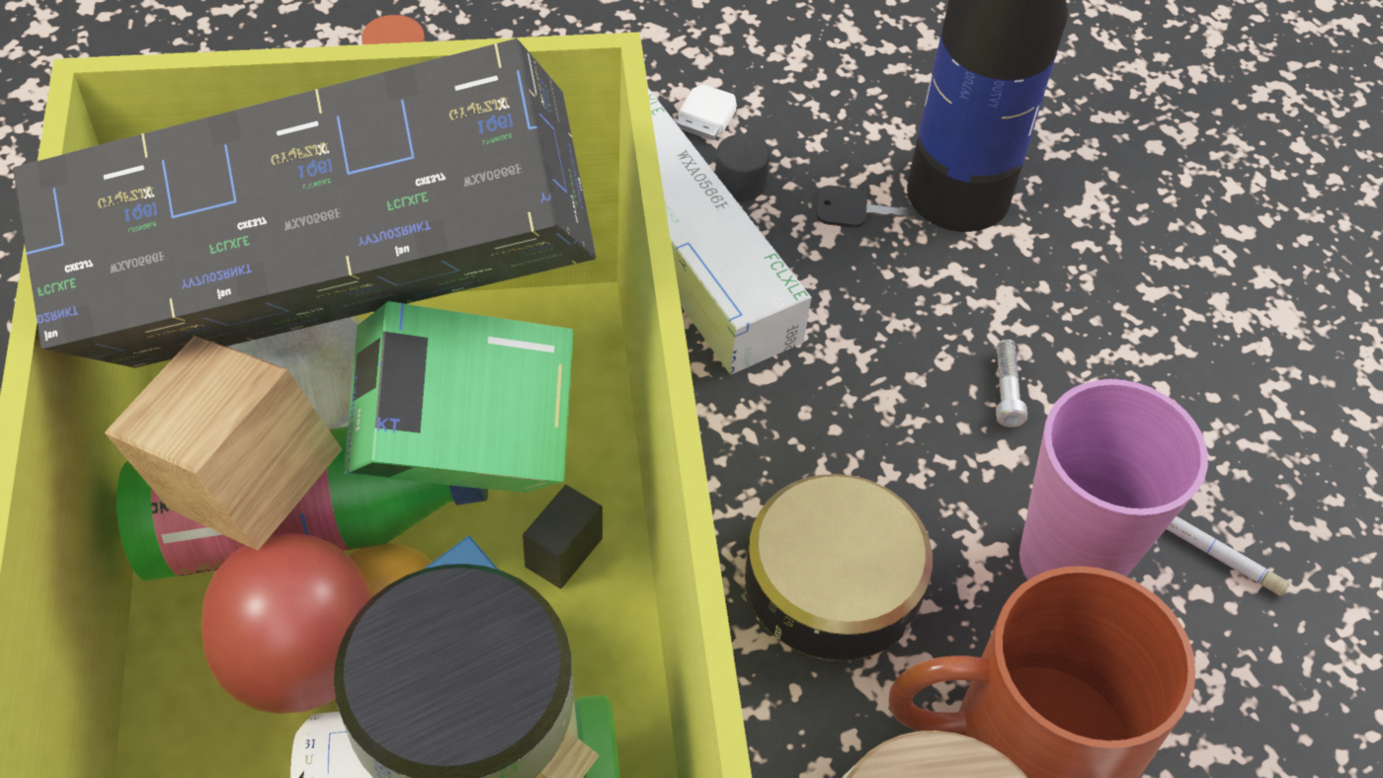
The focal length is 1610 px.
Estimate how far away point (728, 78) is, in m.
0.969
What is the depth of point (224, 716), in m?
0.711
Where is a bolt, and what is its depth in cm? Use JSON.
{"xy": [1009, 387], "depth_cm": 82.7}
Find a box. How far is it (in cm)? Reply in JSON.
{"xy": [305, 209], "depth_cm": 60.6}
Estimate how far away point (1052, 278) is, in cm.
88.8
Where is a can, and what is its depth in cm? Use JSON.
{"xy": [455, 677], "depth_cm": 57.3}
